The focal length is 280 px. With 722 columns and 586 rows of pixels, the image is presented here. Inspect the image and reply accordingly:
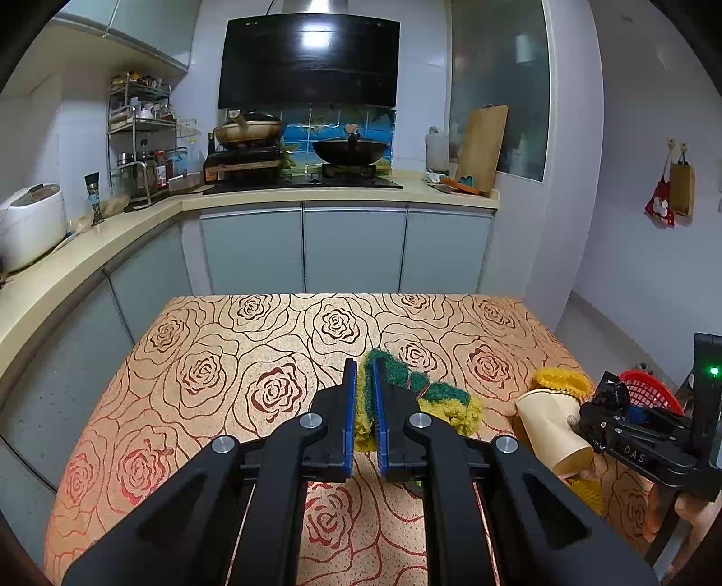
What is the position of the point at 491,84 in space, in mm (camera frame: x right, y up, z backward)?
(567, 930, -832)

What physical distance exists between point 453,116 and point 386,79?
1.376 feet

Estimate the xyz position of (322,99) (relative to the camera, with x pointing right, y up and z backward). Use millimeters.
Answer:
(-175, 934, -1047)

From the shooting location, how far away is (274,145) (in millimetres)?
962

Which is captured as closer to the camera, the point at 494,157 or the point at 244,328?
the point at 244,328

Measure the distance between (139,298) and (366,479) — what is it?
684 millimetres

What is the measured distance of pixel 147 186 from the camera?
0.760 metres

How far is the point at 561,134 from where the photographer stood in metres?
0.599

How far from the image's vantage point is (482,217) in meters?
0.997

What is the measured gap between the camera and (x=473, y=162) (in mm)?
1022

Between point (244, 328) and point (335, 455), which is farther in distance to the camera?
point (244, 328)

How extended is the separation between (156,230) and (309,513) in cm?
81.1

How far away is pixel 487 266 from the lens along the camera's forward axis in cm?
108.7

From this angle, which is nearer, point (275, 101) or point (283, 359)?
point (283, 359)

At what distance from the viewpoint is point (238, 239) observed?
2.868 ft

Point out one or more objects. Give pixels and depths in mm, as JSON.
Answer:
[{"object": "rose-patterned table", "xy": [253, 361], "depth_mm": 314}]

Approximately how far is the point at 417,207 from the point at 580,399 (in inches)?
33.31

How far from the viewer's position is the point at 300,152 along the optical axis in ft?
4.088
